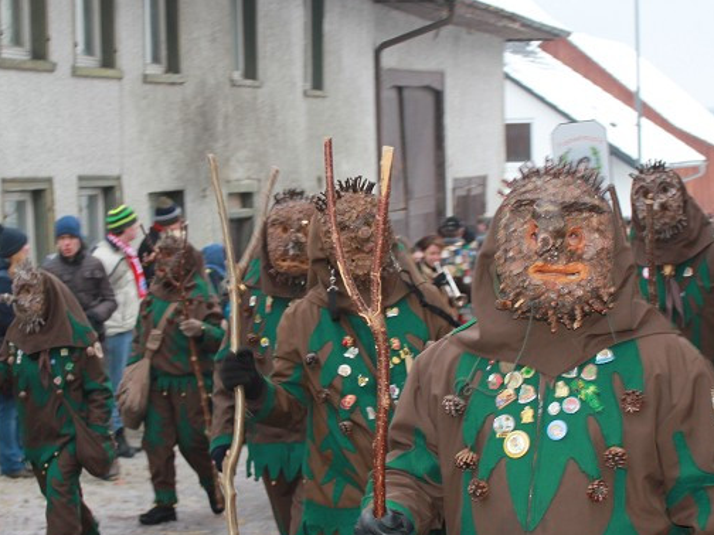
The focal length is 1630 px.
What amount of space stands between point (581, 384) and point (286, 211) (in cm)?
428

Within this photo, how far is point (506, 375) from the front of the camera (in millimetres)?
4211

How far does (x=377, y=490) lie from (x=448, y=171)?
78.6ft

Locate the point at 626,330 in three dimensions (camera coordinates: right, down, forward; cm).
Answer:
(69, 16, 414)

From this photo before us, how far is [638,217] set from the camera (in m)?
8.61

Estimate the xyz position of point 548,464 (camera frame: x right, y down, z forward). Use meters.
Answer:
(0.48, 0.49, 4.07)

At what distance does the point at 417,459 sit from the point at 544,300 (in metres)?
0.59

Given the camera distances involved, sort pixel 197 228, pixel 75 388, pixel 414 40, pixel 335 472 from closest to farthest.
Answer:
pixel 335 472 < pixel 75 388 < pixel 197 228 < pixel 414 40

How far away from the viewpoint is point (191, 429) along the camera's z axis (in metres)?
10.6

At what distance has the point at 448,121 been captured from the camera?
28.2 metres

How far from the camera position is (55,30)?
49.2 ft

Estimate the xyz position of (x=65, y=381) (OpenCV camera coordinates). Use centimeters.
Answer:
(-165, 65, 921)

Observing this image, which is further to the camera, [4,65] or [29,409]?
[4,65]

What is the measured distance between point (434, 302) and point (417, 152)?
20.6 metres

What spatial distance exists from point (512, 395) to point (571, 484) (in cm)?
28

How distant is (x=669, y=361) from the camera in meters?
4.09

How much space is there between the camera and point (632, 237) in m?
8.64

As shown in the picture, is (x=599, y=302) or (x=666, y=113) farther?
(x=666, y=113)

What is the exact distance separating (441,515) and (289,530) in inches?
129

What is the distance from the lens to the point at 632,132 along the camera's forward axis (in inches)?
2082

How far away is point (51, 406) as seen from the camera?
9205 millimetres

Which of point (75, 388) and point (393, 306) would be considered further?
point (75, 388)

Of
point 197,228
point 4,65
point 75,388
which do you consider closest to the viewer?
point 75,388
